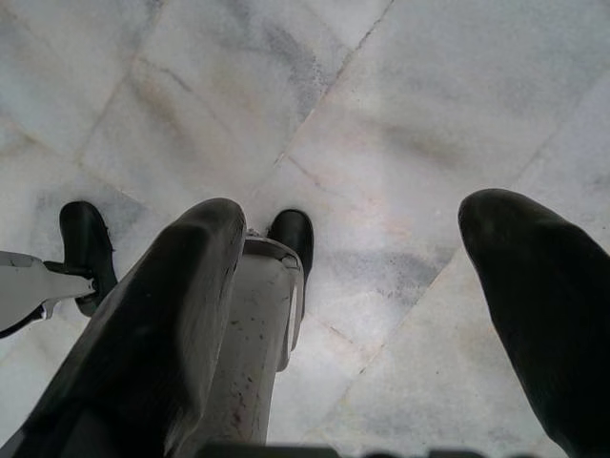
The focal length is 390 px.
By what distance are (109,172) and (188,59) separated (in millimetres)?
223

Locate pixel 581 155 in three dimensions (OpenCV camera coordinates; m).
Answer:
(0.429, -0.107, 0.599)

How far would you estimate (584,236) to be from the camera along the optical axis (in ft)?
0.23

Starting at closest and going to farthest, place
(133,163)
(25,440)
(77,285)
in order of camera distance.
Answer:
1. (25,440)
2. (77,285)
3. (133,163)

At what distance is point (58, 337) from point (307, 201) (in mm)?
501

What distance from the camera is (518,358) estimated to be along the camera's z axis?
0.08 m

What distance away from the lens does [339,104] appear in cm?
60.0

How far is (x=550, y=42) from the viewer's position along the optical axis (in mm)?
584

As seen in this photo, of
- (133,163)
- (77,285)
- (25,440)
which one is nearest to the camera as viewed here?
(25,440)

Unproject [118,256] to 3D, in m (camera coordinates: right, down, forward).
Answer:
(-0.317, 0.055, 0.646)

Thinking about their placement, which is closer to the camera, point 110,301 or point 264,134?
point 110,301

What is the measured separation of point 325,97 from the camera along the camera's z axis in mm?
600

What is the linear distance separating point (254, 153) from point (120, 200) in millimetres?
238

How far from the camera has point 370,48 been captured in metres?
0.59

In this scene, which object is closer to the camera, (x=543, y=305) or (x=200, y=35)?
(x=543, y=305)

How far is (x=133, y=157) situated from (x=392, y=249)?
17.52 inches

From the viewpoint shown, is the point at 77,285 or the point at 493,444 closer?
the point at 77,285

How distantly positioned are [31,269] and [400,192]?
52.3cm

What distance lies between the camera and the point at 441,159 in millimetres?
603

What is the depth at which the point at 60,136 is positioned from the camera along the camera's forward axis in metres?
0.62

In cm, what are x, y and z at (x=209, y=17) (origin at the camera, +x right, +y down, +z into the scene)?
(-15.1, -31.8, 59.3)

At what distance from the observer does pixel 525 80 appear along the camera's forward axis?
59.0 cm

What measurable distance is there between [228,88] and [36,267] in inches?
14.49
